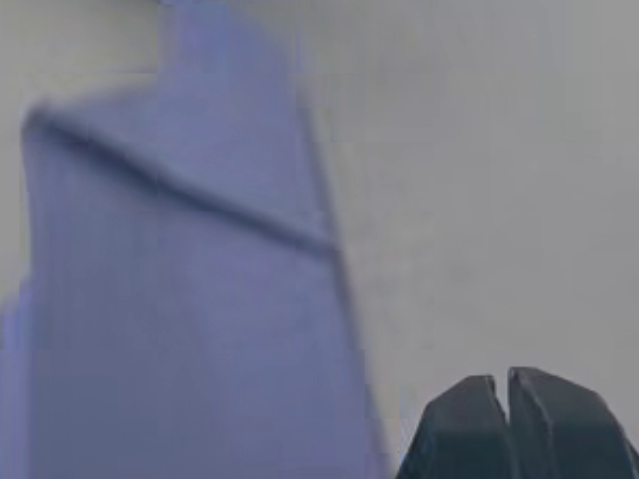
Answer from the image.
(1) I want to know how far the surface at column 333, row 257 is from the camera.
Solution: About 15.3cm.
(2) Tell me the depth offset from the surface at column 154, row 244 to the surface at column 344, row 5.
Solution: Looks like 4.6cm.
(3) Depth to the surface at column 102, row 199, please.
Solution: Roughly 14.9cm from the viewpoint.
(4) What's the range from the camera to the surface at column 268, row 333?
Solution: 13.9cm, roughly.
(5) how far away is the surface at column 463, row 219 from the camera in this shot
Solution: About 15.9cm.
